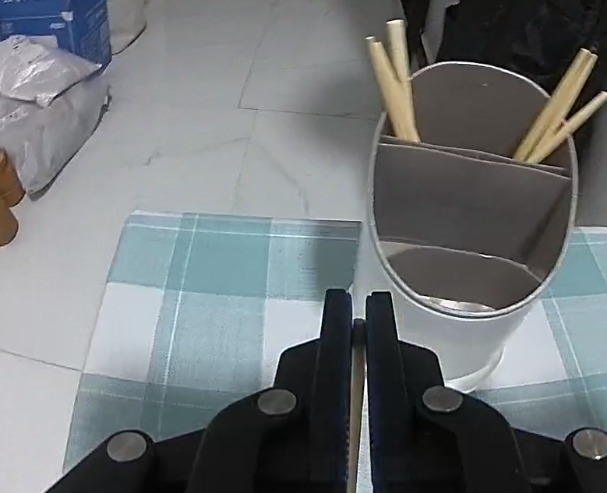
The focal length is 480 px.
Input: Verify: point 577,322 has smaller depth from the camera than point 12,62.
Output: Yep
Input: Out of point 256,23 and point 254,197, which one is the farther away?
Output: Point 256,23
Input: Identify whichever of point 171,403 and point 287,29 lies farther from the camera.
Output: Point 287,29
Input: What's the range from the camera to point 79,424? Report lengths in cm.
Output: 25.9 centimetres
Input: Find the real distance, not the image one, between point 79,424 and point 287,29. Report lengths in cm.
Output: 156.8 centimetres
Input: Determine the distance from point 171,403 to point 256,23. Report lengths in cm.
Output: 158.1 centimetres
